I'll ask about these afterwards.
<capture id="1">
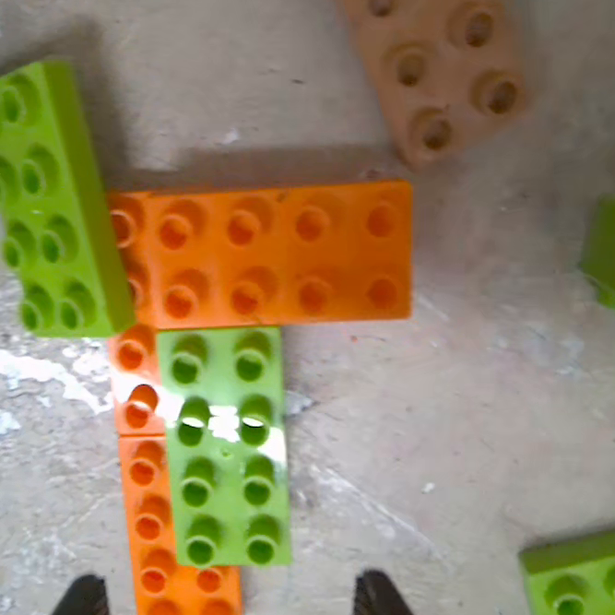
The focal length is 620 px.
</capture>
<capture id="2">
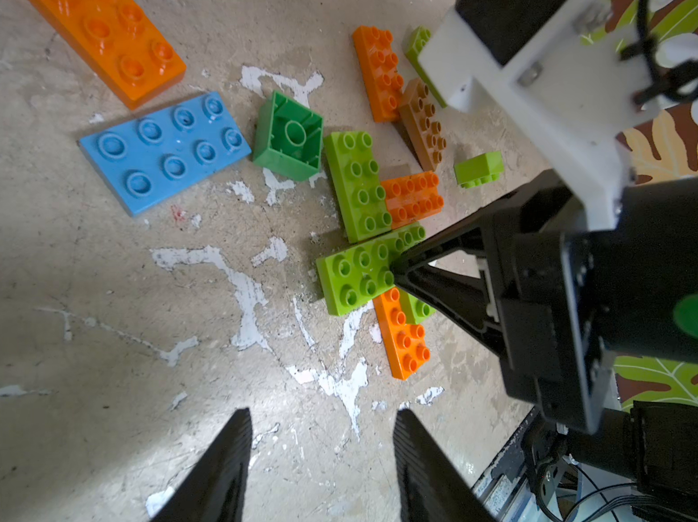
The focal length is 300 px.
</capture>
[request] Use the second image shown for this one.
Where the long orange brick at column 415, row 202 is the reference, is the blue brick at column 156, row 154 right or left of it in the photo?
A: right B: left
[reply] B: left
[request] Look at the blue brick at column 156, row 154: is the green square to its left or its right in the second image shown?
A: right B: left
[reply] A: right
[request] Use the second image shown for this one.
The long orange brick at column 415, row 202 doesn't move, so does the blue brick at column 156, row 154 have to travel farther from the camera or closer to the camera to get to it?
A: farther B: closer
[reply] A: farther
